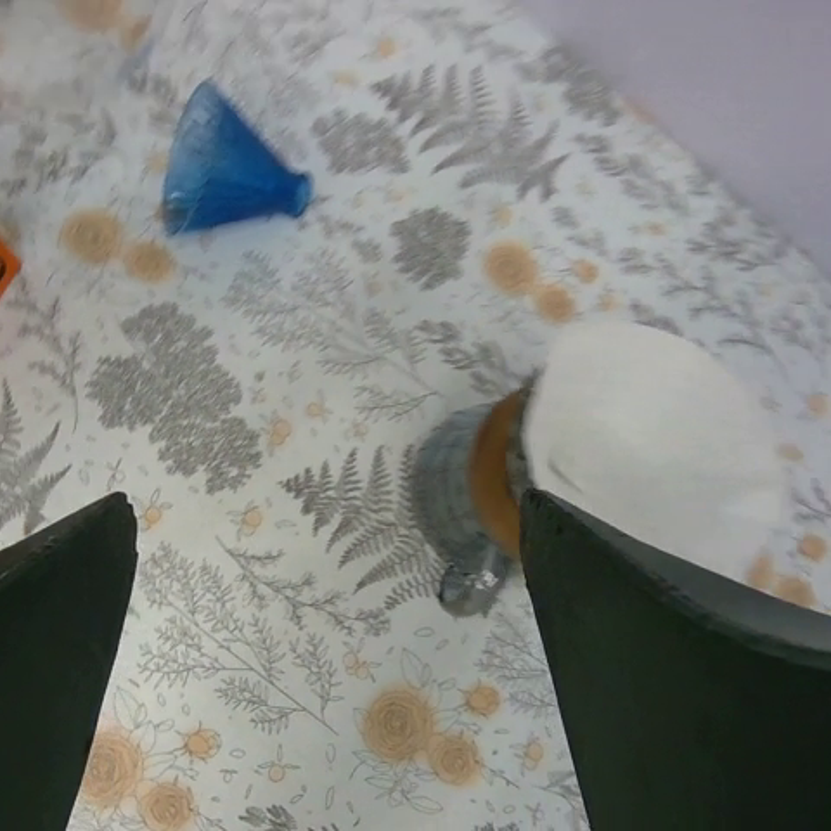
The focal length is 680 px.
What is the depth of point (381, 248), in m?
0.473
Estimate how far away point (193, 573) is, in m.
0.413
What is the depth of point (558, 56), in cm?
52.7
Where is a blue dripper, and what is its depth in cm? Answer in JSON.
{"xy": [227, 177], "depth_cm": 40.9}
